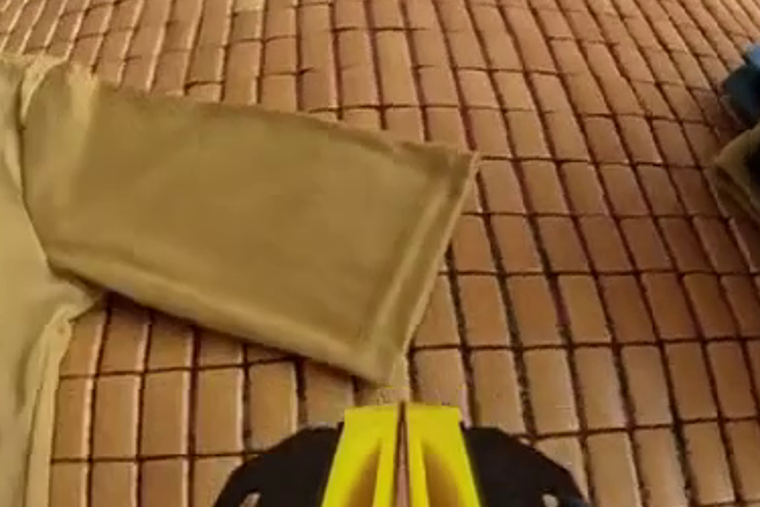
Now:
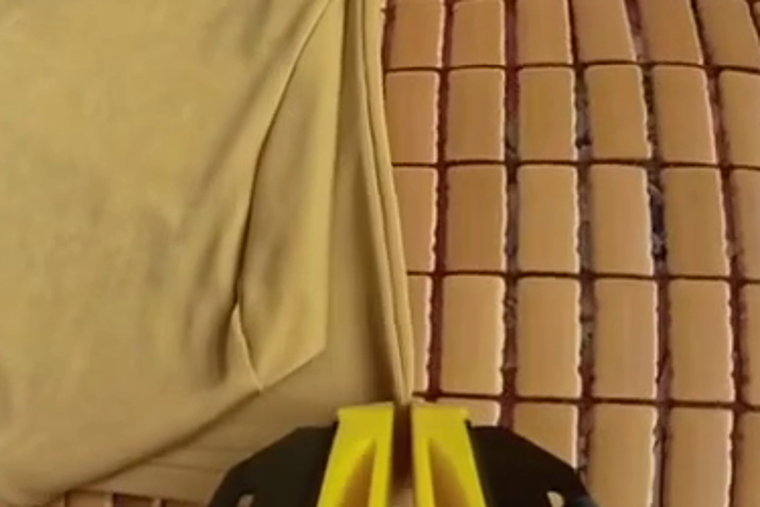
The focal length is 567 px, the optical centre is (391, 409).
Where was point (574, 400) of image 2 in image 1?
out of view
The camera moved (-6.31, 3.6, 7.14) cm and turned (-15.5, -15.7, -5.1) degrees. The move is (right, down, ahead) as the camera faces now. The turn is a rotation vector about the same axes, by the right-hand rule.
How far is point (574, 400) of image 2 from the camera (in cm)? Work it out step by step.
In image 1: out of view, so can't triangulate
Depth by eye: about 18.5 cm
